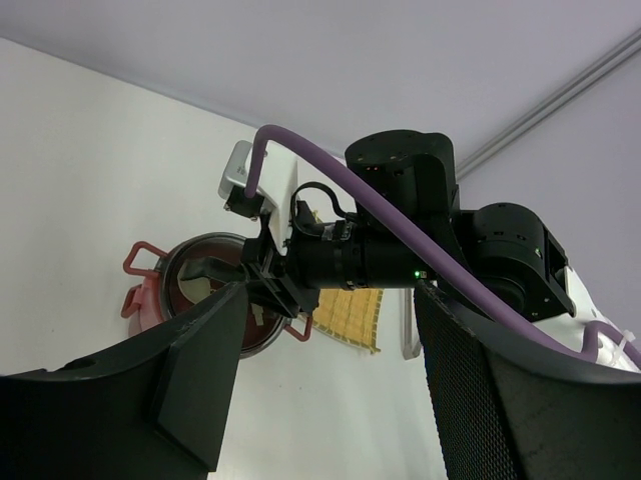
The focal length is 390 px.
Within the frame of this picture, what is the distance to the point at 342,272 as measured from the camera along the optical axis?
1.016 ft

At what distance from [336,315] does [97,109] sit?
54.1 centimetres

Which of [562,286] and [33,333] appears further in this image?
[33,333]

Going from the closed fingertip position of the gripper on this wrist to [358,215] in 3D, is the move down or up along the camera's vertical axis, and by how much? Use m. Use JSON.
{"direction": "up", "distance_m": 0.038}

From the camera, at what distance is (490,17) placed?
27.63 inches

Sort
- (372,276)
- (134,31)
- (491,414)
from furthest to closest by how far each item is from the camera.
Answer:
(134,31) > (372,276) > (491,414)

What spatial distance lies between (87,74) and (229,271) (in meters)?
0.528

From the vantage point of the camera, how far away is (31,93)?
0.599 metres

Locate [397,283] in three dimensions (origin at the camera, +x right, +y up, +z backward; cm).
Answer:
(5.5, -3.3, -30.2)

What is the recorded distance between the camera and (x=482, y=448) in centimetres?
8.3

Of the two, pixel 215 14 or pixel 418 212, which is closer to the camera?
pixel 418 212

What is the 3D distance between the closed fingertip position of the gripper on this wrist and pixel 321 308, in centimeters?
56.5

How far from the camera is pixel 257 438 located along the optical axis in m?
0.548

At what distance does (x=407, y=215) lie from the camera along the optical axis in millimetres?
272

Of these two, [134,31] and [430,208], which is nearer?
[430,208]

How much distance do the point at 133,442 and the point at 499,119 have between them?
1.039m

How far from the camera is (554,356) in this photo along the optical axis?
7.9cm

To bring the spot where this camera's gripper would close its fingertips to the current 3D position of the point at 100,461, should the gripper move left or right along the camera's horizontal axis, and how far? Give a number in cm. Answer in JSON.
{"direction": "left", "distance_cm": 3.7}

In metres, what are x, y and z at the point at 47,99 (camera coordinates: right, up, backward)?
(-0.438, 0.223, -0.609)

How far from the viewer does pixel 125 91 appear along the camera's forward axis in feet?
2.293

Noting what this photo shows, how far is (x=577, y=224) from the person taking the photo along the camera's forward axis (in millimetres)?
821

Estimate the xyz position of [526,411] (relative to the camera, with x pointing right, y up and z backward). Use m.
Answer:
(0.033, -0.028, -0.064)

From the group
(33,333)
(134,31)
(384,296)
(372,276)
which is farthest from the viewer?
(384,296)

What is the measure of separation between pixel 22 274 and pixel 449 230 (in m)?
0.513

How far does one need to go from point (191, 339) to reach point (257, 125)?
81.2 cm

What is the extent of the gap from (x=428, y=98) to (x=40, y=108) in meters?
0.721

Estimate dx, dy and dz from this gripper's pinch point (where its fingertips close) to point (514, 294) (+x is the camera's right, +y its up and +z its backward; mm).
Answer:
(119, -15, -98)
